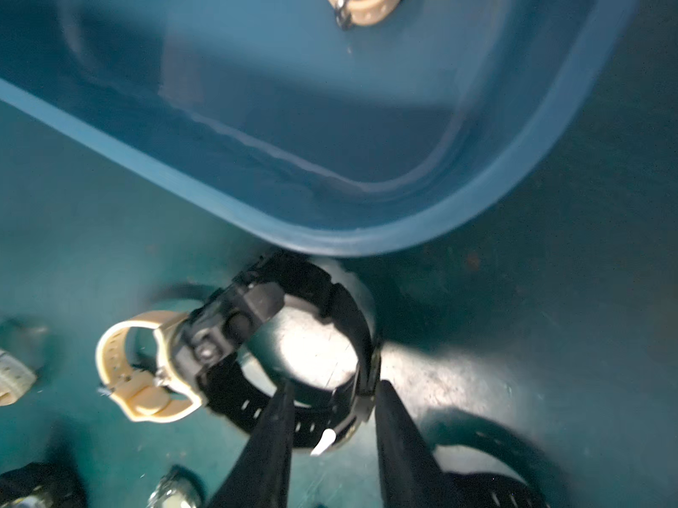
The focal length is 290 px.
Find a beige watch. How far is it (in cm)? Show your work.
Location: (137, 392)
Edge pixels: (137, 315), (158, 422)
Span in pixels = √((158 - 137)² + (422 - 315)²) = 109 px
Real span ≈ 5.5 cm
Depth = focal length · real span / span in pixels = 290 · 5.5 / 109 = 14.6 cm
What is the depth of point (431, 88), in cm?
11.3
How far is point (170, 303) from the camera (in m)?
0.159
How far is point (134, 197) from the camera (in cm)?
15.9
